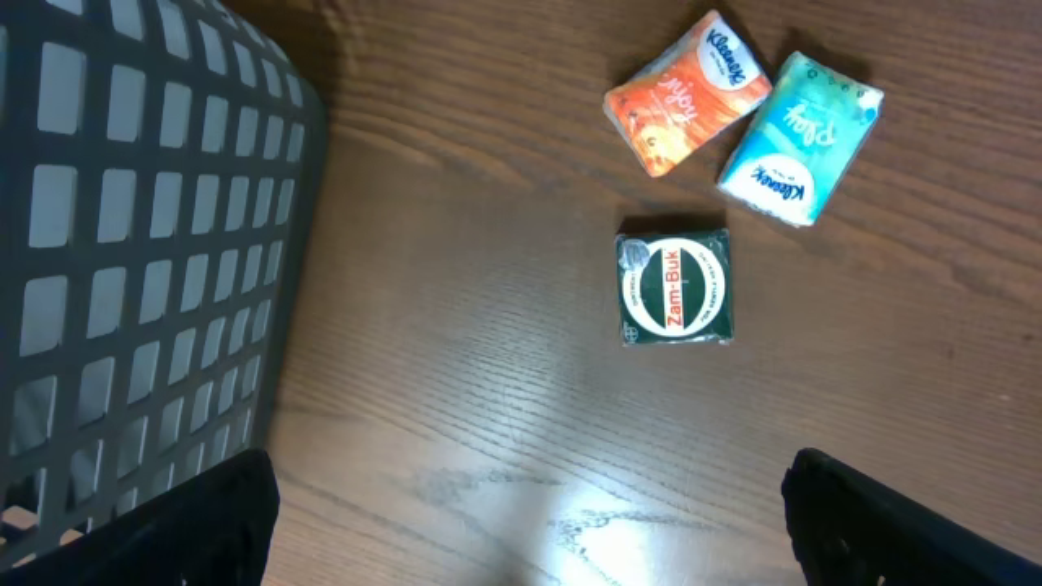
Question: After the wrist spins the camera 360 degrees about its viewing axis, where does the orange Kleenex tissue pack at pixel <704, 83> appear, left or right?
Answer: Right

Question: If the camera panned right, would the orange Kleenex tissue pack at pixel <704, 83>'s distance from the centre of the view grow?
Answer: No

